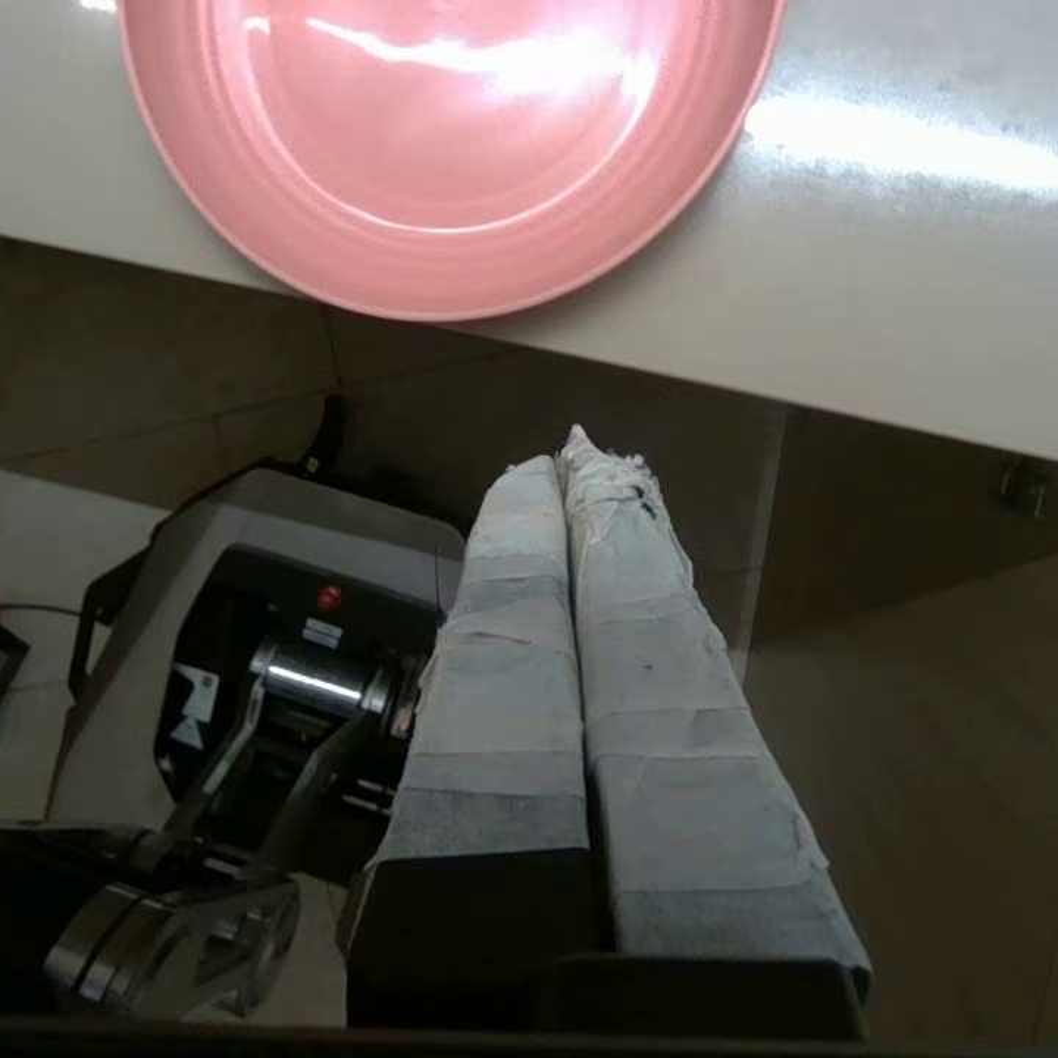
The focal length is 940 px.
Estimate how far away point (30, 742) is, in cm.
129.5
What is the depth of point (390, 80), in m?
0.295
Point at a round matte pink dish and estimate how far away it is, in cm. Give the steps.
Location: (440, 152)
Edge pixels: (166, 160), (722, 160)
Span in pixels = 722 − 166 = 556 px
Real span ≈ 16.8 cm
Depth = focal length × real span / span in pixels = 940 × 16.8 / 556 = 28.4 cm
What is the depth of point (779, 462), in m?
1.112
